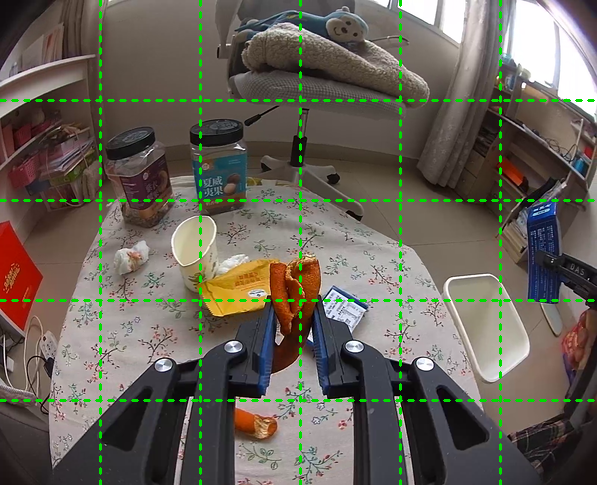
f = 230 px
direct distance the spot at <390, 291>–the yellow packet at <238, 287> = 0.225 metres
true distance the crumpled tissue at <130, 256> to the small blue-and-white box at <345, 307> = 0.315 metres
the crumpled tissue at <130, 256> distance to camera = 0.281 metres
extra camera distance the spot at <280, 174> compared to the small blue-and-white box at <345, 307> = 0.528 metres
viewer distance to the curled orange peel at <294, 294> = 0.106 metres
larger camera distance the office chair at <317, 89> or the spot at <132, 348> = the office chair at <317, 89>
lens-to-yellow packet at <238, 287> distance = 0.274 metres
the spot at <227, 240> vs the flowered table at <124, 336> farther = the spot at <227, 240>
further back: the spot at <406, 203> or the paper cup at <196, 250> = the spot at <406, 203>
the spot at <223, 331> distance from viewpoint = 0.258 metres
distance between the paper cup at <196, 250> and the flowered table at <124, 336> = 0.158 metres
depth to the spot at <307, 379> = 0.228 metres
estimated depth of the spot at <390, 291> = 0.332 metres
